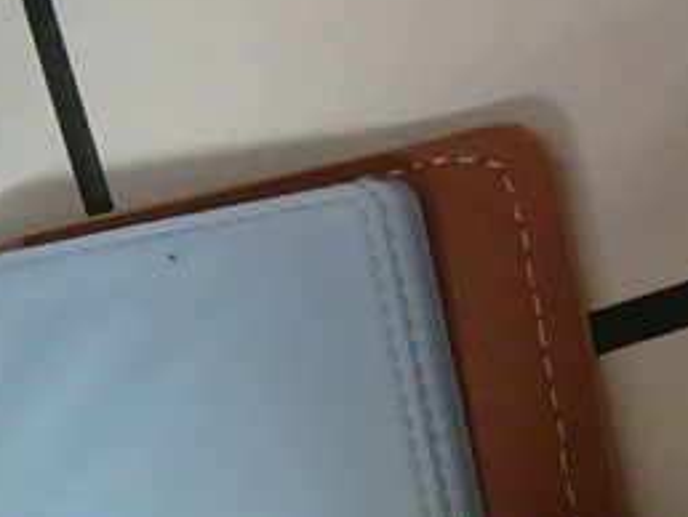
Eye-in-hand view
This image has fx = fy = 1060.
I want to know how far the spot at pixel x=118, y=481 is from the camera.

Roughly 11.2 centimeters.

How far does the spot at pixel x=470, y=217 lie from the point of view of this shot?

Roughly 9.7 centimeters.

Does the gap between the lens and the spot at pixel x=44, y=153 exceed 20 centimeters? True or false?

False.

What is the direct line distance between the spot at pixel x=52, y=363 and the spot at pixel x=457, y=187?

Roughly 4.7 centimeters.

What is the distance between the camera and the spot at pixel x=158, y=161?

Roughly 11.8 centimeters.

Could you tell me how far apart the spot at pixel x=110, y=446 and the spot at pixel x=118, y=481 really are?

Roughly 0.4 centimeters.

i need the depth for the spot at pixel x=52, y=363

Roughly 11.5 centimeters.

